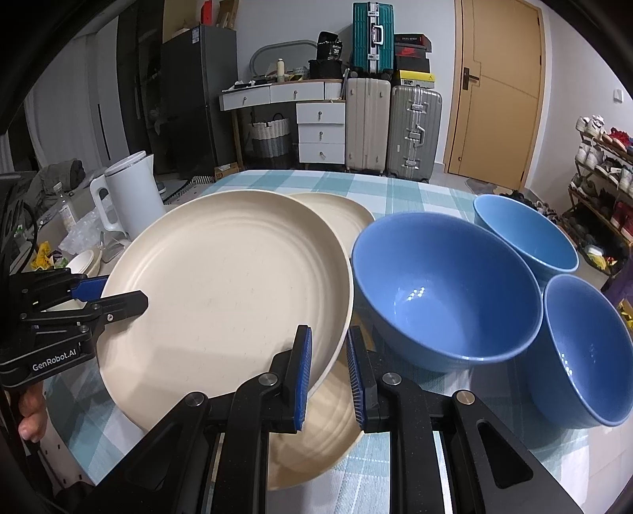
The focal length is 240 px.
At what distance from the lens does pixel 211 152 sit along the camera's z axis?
6.222 feet

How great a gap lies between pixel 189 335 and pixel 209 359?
2.4cm

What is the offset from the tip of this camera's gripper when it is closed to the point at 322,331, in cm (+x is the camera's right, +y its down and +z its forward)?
(-0.5, 0.0, 1.6)

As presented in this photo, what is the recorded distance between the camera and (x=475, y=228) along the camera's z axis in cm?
23.2

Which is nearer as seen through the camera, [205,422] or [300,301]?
[205,422]

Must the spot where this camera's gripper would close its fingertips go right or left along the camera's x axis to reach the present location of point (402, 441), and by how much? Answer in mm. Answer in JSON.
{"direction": "right", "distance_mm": 18}

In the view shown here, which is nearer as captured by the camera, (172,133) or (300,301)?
(300,301)

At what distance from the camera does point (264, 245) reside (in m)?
0.186

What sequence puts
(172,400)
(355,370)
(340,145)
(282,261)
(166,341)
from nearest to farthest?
(355,370) → (172,400) → (166,341) → (282,261) → (340,145)

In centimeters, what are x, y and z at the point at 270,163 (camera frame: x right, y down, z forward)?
(-52.0, -98.6, 199.7)

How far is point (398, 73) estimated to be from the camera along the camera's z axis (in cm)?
132.7

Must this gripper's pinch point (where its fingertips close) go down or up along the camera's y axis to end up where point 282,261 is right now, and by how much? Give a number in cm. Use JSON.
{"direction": "up", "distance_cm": 4.4}

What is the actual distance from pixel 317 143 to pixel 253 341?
2.008 m

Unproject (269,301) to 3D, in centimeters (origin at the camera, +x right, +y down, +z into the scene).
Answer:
(-4.1, 2.1, 16.4)

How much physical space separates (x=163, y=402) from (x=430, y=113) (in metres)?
2.020

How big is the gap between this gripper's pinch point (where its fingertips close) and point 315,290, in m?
0.043

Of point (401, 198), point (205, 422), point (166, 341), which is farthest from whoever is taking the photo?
point (401, 198)

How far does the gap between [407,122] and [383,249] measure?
1764 mm

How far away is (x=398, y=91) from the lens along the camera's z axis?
4.468 ft

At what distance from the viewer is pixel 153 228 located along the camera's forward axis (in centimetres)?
16.9

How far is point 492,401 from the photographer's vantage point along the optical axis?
177 mm

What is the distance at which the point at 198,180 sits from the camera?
6.573ft

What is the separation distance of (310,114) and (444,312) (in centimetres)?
192.9

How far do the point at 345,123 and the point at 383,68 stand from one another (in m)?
0.575

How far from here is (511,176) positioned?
197.1 centimetres

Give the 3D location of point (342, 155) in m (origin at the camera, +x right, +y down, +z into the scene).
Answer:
(0.116, -0.959, 1.843)

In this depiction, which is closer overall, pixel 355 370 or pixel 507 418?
pixel 355 370
